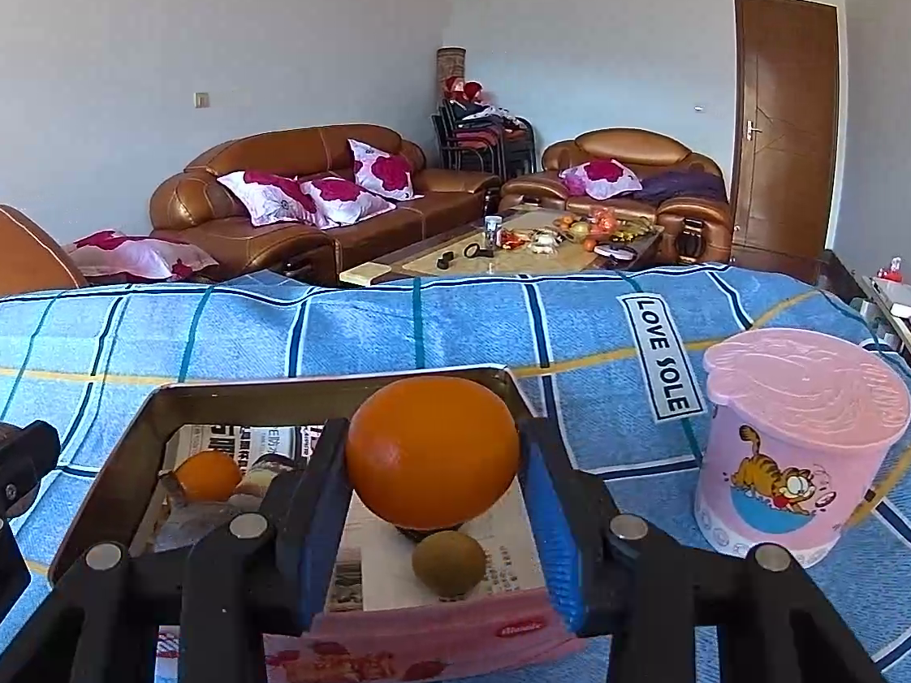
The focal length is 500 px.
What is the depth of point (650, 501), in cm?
22.3
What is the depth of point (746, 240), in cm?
348.2
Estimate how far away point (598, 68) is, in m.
3.620
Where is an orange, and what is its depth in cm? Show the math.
Position in the image: (430, 451)
Endpoints: (346, 465), (519, 439)
Apparent size = √((519 - 346)² + (465 - 439)²) = 175 px
Real size ≈ 3.9 cm
Depth = focal length · real size / apparent size = 500 · 3.9 / 175 = 11.1 cm
